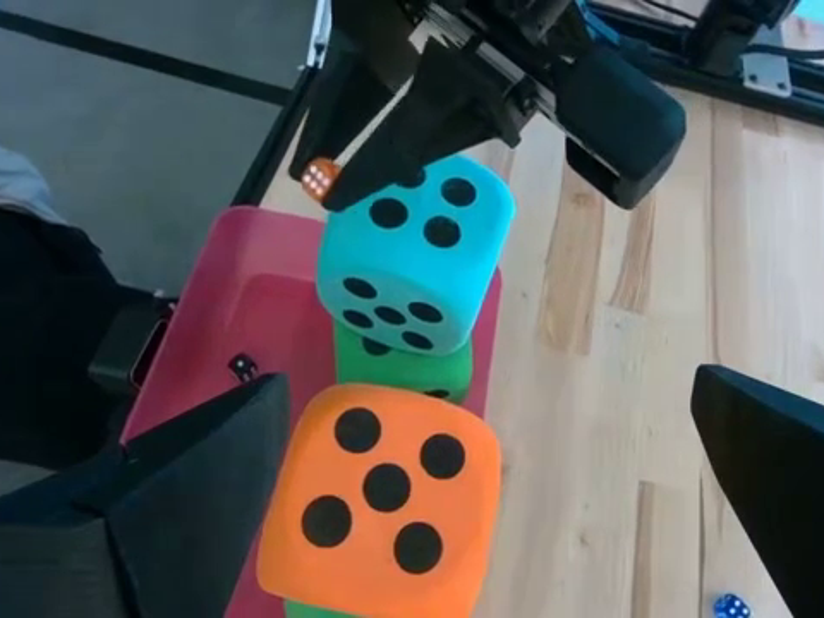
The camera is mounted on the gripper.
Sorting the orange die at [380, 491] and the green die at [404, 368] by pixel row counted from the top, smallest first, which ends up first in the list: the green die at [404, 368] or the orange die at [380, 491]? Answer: the green die
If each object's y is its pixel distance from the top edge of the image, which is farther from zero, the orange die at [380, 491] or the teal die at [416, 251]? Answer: the orange die
